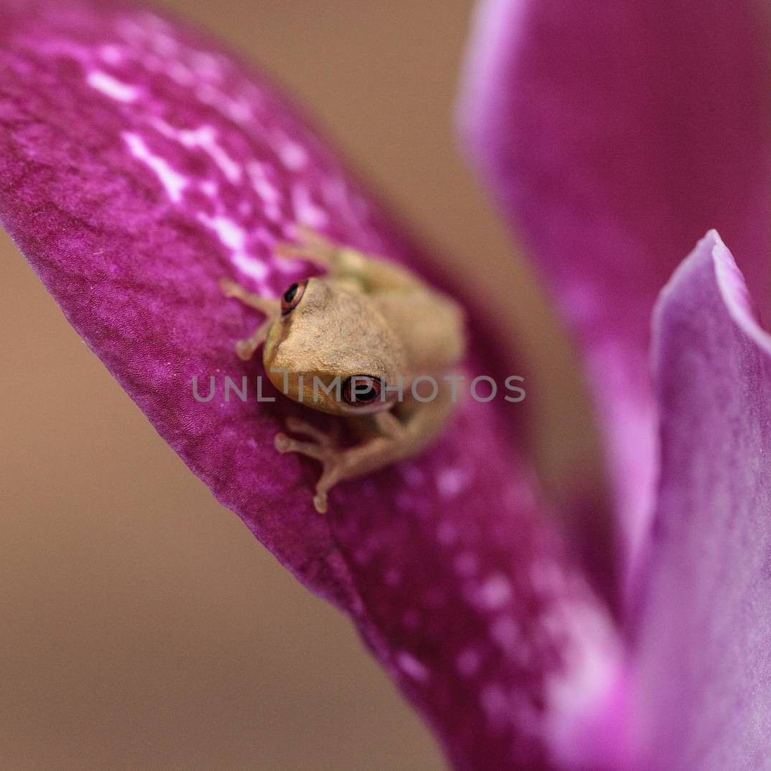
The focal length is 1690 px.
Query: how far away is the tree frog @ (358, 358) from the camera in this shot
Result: 84mm
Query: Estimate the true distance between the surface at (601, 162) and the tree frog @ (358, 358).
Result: 41mm
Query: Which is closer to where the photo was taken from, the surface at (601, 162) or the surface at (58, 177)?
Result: the surface at (58, 177)
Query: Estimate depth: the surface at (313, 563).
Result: 85mm
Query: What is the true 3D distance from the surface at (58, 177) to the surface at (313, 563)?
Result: 23mm
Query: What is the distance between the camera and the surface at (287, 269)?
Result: 94mm
